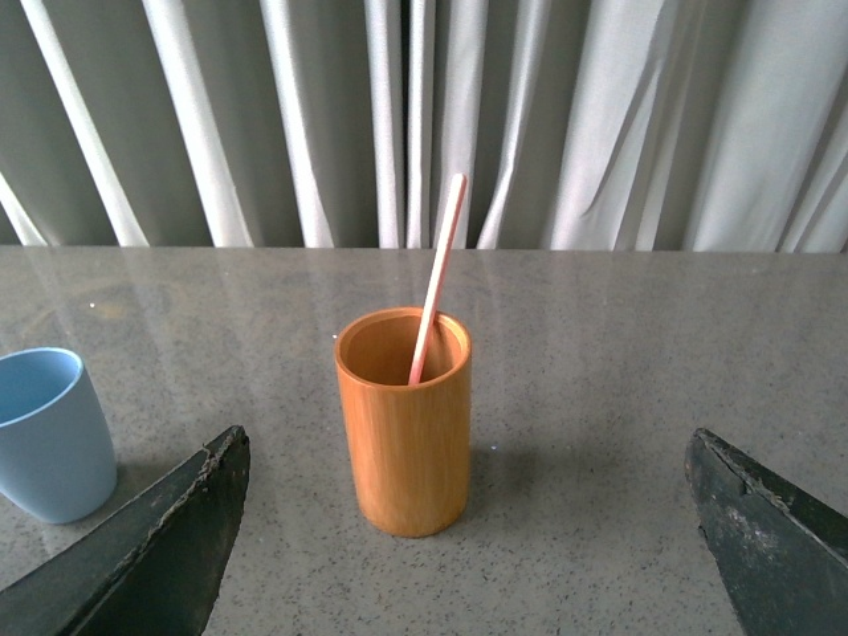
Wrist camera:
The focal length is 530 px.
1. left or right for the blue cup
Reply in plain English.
Relative to the gripper, the blue cup is on the left.
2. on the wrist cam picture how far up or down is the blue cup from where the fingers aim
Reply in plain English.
The vertical component of the blue cup's offset from the gripper axis, in the wrist image, is 6.3 inches down.
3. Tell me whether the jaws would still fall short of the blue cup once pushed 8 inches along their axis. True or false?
False.
